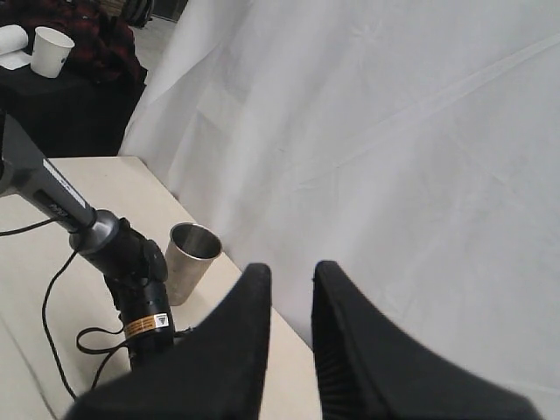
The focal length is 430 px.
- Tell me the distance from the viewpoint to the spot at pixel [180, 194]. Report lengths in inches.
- ~38.6 in
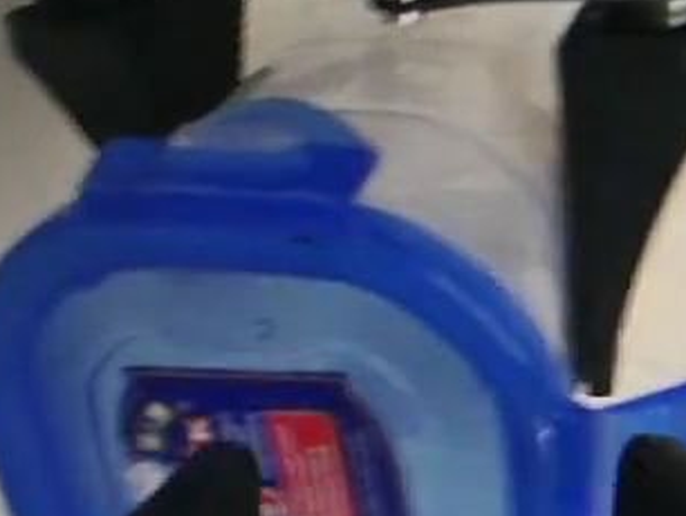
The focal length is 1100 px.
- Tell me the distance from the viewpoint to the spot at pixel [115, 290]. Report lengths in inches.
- ~5.0 in
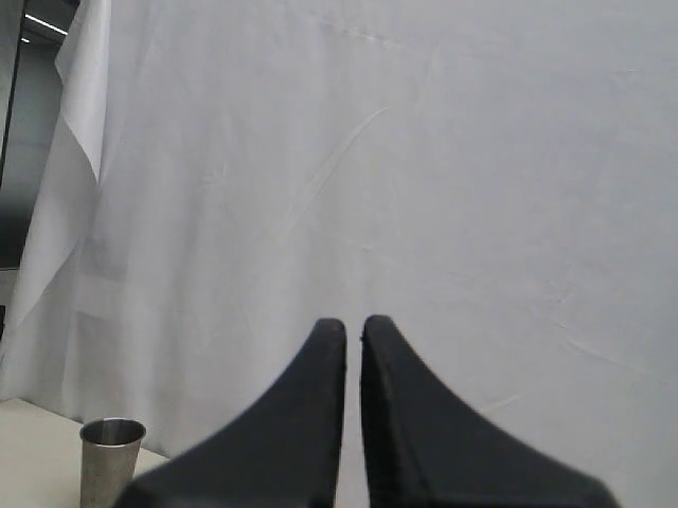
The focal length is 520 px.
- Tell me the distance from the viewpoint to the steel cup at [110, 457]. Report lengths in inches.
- ~29.0 in
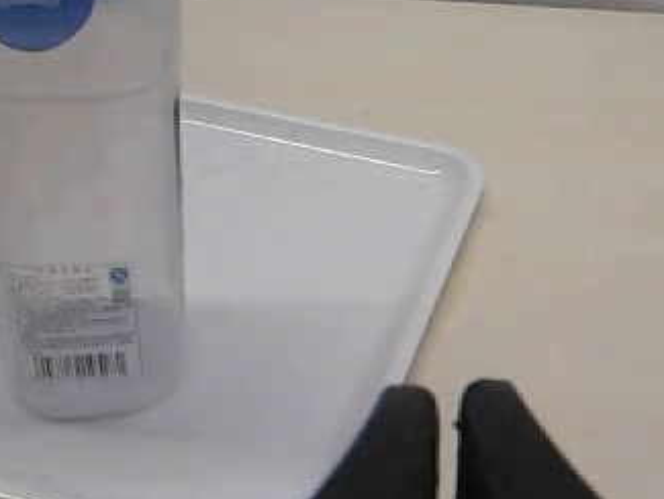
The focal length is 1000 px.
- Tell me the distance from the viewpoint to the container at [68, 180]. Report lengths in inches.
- ~12.1 in
